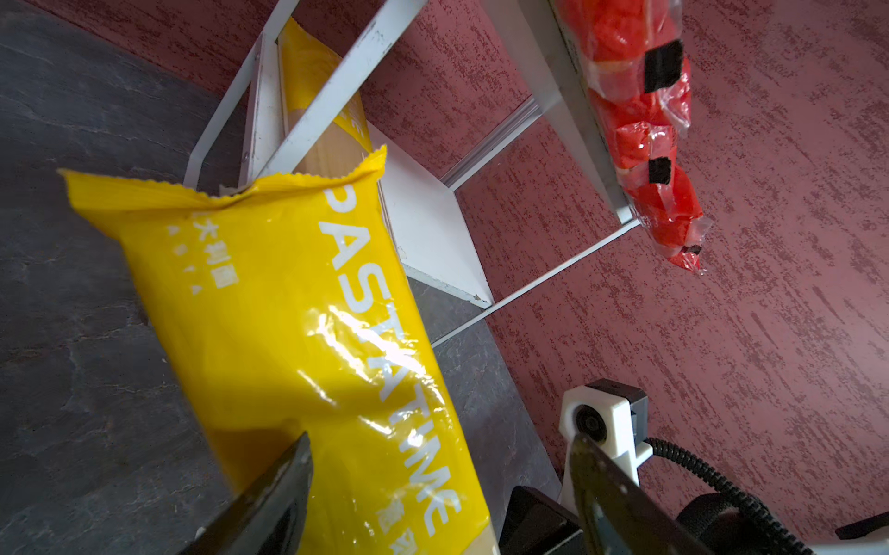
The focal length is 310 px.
In a NumPy image array indexed as img[row, col] with row 0 at the top, is the row index of the package at column 270, row 278 larger than that of the ribbed black hose at column 776, row 533?
A: no B: yes
Answer: A
Pushing a blind up over this picture from the bottom, which disappears first: the ribbed black hose at column 776, row 533 or the package at column 270, row 278?
A: the ribbed black hose B: the package
Answer: A
If a scanner swept across the photo starting from its right edge, which would it reach first, the package at column 270, row 278 or the ribbed black hose at column 776, row 533?
A: the ribbed black hose B: the package
Answer: A
Someone told to hand over the right one of the ribbed black hose at column 776, row 533 and the package at column 270, row 278, as seen in this photo, gives the ribbed black hose at column 776, row 533. Was that wrong?
A: no B: yes
Answer: A
